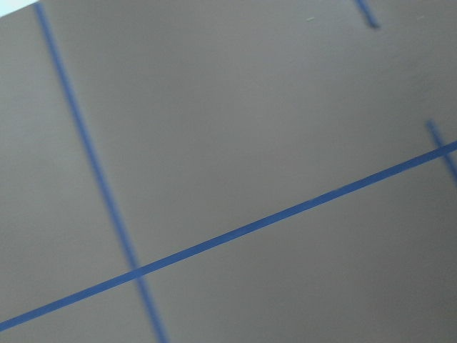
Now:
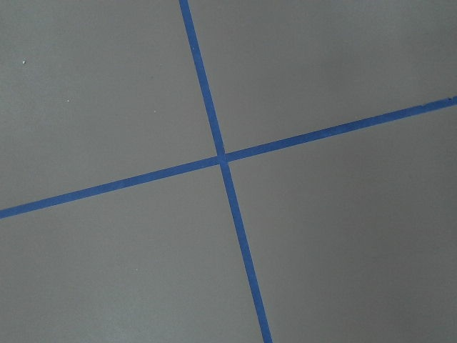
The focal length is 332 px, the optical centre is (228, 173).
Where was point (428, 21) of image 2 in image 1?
[307, 120]
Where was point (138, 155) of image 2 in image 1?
[60, 279]
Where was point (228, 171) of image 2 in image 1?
[145, 283]
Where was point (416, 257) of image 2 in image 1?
out of view
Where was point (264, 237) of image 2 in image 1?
out of view
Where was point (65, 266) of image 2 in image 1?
out of view
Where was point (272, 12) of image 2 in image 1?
[168, 133]
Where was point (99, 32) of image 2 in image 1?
[20, 171]
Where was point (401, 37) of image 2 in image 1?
[286, 138]
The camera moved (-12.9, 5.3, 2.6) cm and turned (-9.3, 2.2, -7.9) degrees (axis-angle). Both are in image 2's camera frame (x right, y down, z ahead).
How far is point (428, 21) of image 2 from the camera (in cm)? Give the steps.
Same point in image 1: (307, 120)
Lens distortion: small
With the camera's turn undone = (307, 120) rotated by (9.3, -2.2, 7.9) degrees = (307, 75)
Disparity in x = 307 - 428 = -121 px
Pixels from centre = 307 - 228 = 79 px
Depth = (focal length · move right - pixels from centre · move ahead) / disparity = (332 · (-12.9) - 79 · 2.6) / (-121) = (-4282.8 - 205.4) / (-121) = -4488.2 / (-121) = 37.1 cm
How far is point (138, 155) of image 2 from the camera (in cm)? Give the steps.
Same point in image 1: (60, 279)
Lens distortion: small
With the camera's turn undone = (60, 279) rotated by (9.3, -2.2, 7.9) degrees = (40, 199)
Disparity in x = 40 - 138 = -98 px
Pixels from centre = 40 - 228 = -188 px
Depth = (focal length · move right - pixels from centre · move ahead) / disparity = (332 · (-12.9) - (-188) · 2.6) / (-98) = (-4282.8 - (-488.8)) / (-98) = -3794 / (-98) = 38.7 cm
